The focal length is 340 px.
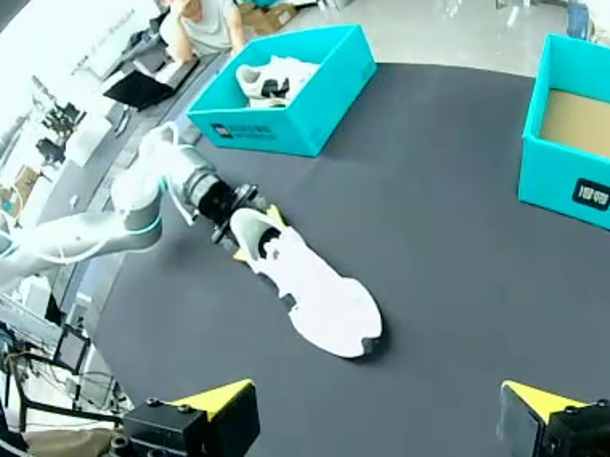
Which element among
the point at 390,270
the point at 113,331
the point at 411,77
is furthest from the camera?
the point at 113,331

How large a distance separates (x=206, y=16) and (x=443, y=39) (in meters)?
1.585

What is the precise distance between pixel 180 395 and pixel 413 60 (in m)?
2.247

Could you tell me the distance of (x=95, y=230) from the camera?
607mm

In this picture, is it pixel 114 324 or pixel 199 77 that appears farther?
pixel 199 77

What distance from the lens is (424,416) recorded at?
0.363 metres

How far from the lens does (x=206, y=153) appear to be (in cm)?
90.9

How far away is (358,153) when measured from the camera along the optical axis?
2.078 feet

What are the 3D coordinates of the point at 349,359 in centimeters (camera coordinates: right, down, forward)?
(5.8, 18.7, 45.1)

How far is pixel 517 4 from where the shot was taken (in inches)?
75.29

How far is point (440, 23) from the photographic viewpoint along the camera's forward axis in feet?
6.946

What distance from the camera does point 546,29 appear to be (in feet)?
5.413

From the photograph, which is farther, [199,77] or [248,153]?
[199,77]

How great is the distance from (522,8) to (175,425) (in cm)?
306.7

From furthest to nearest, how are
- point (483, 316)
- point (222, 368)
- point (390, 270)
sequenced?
point (222, 368), point (390, 270), point (483, 316)

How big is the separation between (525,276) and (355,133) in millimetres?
429

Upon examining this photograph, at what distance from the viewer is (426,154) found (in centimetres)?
55.8

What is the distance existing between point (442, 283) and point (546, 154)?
22.9cm

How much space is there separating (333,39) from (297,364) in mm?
710

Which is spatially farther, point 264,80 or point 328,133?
point 264,80

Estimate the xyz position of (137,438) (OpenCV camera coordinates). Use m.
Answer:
(-0.048, 0.052, 0.068)

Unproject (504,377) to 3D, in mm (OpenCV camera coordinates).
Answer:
(244, 186, 336)

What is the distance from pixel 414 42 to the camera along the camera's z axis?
2.098 m
